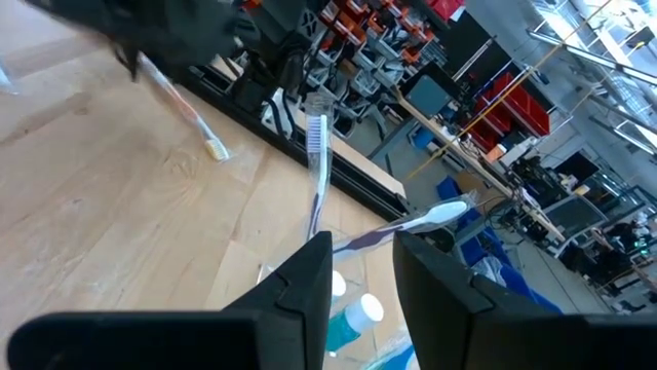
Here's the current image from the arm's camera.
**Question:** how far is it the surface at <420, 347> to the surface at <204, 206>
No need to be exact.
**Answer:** 30 cm

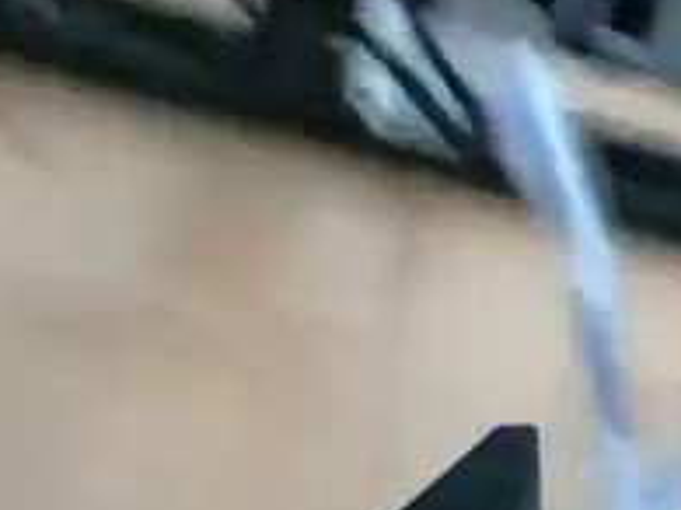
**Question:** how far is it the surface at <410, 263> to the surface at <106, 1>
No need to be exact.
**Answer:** 19 cm

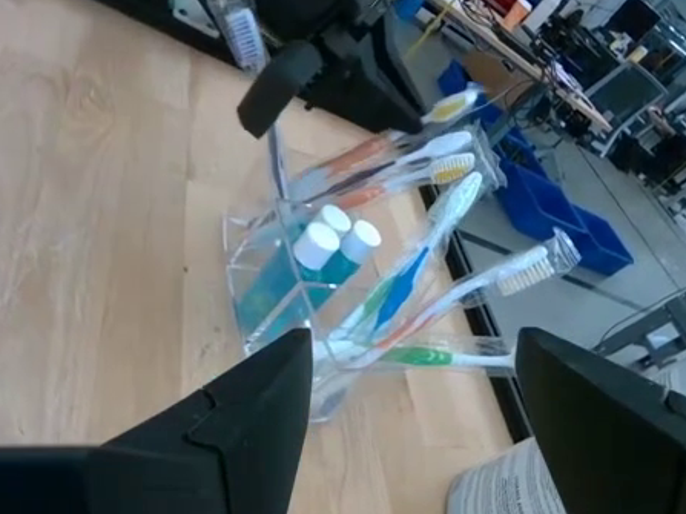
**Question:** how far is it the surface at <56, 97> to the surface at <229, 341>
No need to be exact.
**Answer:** 23 cm

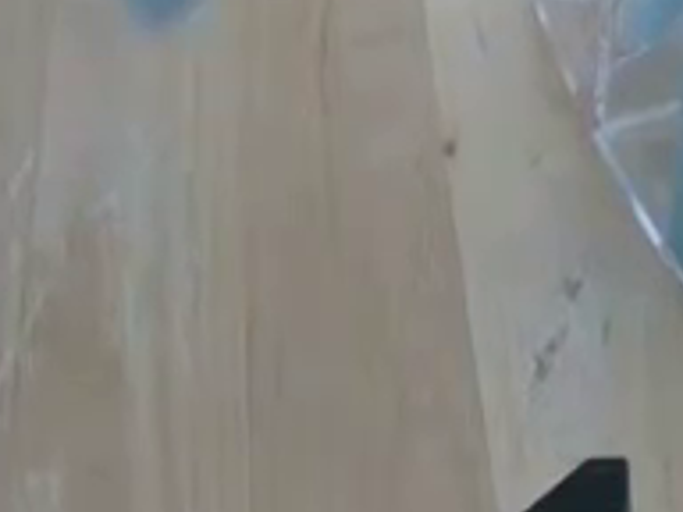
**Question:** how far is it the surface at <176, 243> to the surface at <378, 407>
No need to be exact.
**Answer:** 6 cm

